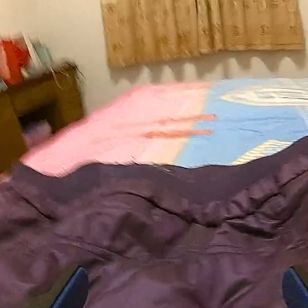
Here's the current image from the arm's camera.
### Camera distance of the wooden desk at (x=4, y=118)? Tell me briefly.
That's 141.0 centimetres.

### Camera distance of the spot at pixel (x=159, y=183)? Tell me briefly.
That's 24.3 centimetres.

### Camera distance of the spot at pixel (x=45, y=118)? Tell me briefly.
That's 192.5 centimetres.

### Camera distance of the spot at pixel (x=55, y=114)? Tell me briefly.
That's 192.5 centimetres.

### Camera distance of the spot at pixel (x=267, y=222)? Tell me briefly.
That's 19.1 centimetres.

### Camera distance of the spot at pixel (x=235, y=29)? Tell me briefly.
That's 164.1 centimetres.

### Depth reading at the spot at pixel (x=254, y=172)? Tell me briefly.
The spot at pixel (x=254, y=172) sits about 22.5 centimetres away.

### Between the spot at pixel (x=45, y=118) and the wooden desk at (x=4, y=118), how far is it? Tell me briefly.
That's roughly 52.1 centimetres.

